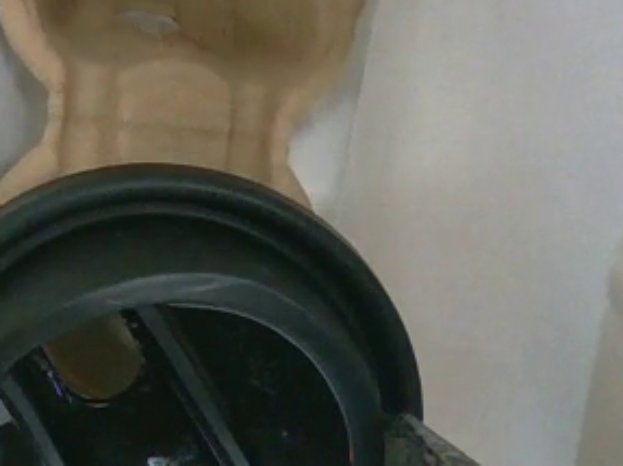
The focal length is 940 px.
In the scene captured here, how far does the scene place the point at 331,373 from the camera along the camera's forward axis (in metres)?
0.14

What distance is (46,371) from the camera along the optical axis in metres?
0.14

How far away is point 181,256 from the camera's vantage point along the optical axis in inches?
5.25

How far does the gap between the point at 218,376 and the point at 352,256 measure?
1.08 inches

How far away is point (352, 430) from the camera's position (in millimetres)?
141

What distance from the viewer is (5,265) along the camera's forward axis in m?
0.14

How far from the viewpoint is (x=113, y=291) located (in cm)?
12.8

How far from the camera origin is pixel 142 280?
128 millimetres

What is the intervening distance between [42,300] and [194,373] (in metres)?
0.03

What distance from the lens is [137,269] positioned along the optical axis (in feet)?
0.43

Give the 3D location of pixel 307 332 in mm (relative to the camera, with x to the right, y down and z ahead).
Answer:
(-1, 14, 135)

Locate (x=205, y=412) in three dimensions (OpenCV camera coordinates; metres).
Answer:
(-0.016, 0.027, 0.138)

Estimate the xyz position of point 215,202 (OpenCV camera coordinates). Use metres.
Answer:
(-0.015, -0.004, 0.142)

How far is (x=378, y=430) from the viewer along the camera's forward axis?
0.464ft
